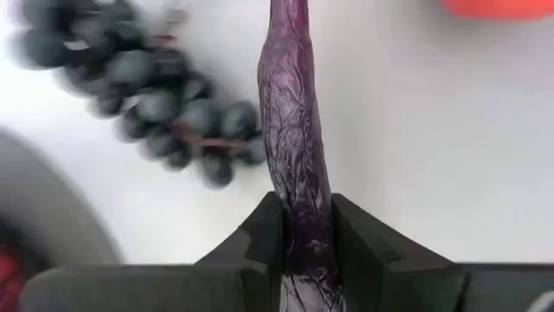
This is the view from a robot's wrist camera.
How far away does the slim dark purple eggplant seen at (293,130) sit from the point where this was shot? In cm, please. A rough figure will do. Tell me briefly. -> That's 8 centimetres.
Please estimate how far the slim dark purple eggplant seen at (293,130) lies from the spot at (260,205). In cm, please. A rough figure will do. Tell me briefly. -> 3 centimetres or so.
Which is closer to the camera if you compare the spot at (140,83) and the spot at (260,205)? Tell me briefly. -> the spot at (260,205)
please estimate depth for the spot at (29,73)
In cm, please. A rough figure will do. Tell me briefly. -> Its depth is about 19 centimetres.
